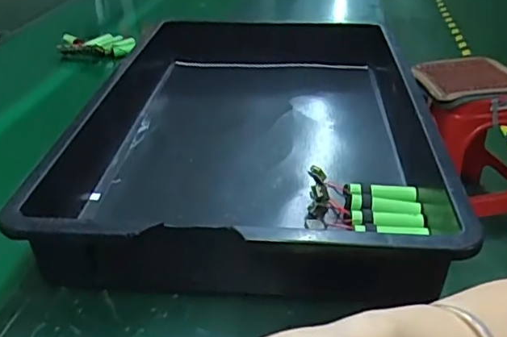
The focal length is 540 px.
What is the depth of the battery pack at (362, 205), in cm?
50.7
